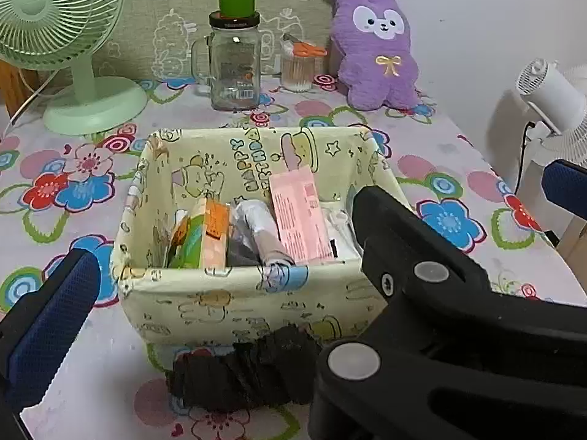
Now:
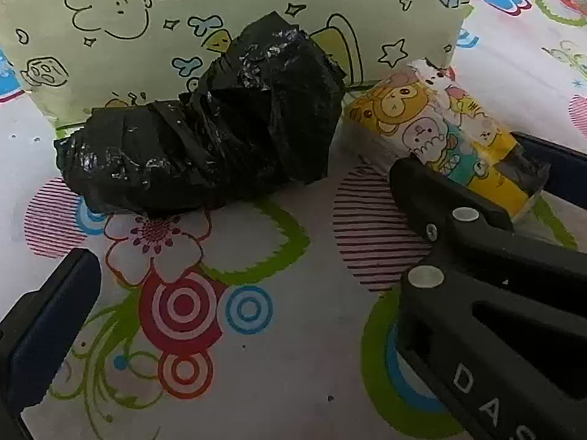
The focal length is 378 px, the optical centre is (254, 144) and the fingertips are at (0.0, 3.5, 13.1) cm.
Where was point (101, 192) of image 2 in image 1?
[187, 392]
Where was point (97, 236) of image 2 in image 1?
[184, 417]
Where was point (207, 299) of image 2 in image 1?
out of view
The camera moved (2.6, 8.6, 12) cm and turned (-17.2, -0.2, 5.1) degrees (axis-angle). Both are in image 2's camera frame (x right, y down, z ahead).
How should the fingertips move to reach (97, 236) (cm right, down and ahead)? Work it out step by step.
Match in image 1: (184, 417)
Lens distortion: noticeable, but triangulation still works here
Without the rotation = (184, 417) rotated by (17.2, 0.2, -5.1) degrees = (212, 276)
Disparity in x = 212 - 97 = 115 px
Pixels from centre = 212 - 254 = -42 px
Depth = (focal length · move right - pixels from centre · move ahead) / disparity = (378 · 2.6 - (-42) · 12) / 115 = (982.8 - (-504)) / 115 = 1486.8 / 115 = 12.9 cm
Right of the camera ≈ -5.9 cm
Down from the camera ≈ 3.4 cm
Offset = (right, down, depth) - fingertips = (-5.9, 3.4, 12.9) - (0.0, 3.5, 13.1) = (-5.9, -0.1, -0.2) cm
Would closing now pinch that exact spot? no
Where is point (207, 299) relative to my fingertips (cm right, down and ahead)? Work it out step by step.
Match in image 1: out of view, so can't triangulate
Depth ≈ 11.5 cm
Right of the camera ≈ -1.5 cm
Down from the camera ≈ 5.0 cm
Offset = (right, down, depth) - fingertips = (-1.5, 5.0, 11.5) - (0.0, 3.5, 13.1) = (-1.5, 1.5, -1.6) cm
Would closing now pinch that exact spot? maybe
